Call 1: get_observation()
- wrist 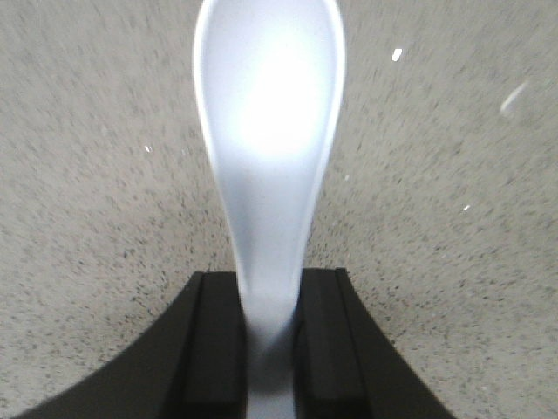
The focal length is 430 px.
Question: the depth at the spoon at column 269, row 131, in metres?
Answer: 0.102

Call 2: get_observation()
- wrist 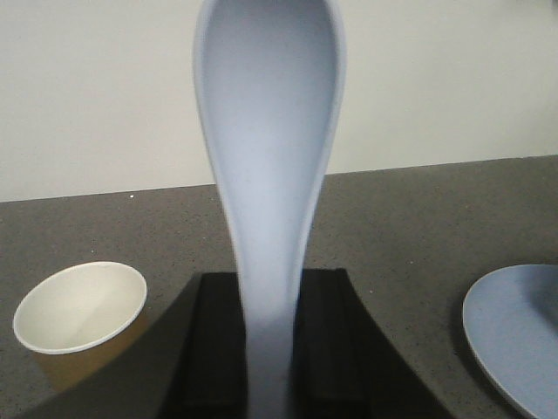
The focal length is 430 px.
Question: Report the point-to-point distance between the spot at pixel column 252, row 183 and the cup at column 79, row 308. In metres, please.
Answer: 0.301

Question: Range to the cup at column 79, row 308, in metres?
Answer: 0.346

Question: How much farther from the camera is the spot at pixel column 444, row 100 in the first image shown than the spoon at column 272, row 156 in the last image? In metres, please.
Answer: 0.213

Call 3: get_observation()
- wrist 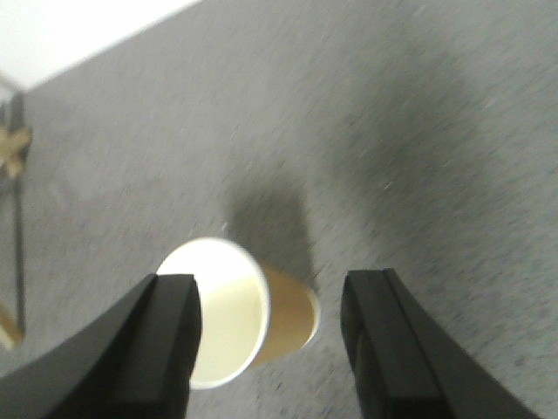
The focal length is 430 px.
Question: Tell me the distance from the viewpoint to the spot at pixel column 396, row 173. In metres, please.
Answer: 0.370

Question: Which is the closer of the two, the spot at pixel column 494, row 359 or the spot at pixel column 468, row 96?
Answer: spot at pixel column 494, row 359

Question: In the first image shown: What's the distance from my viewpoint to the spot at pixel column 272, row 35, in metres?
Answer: 0.099

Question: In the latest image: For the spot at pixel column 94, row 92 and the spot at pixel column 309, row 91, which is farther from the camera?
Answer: spot at pixel column 94, row 92

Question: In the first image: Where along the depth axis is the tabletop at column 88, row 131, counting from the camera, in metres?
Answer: 0.310

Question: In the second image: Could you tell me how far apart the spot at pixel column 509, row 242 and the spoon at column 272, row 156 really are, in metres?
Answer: 0.565

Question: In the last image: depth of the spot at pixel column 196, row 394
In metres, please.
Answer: 0.392

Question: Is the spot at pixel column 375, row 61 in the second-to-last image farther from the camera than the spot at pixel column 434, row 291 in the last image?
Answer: Yes

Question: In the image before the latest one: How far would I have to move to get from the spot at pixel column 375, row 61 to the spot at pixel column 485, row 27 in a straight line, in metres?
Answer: 0.173

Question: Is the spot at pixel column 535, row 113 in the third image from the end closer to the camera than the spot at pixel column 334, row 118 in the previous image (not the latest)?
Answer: No

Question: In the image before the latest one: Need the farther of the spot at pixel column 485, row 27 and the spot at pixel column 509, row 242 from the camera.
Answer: spot at pixel column 485, row 27

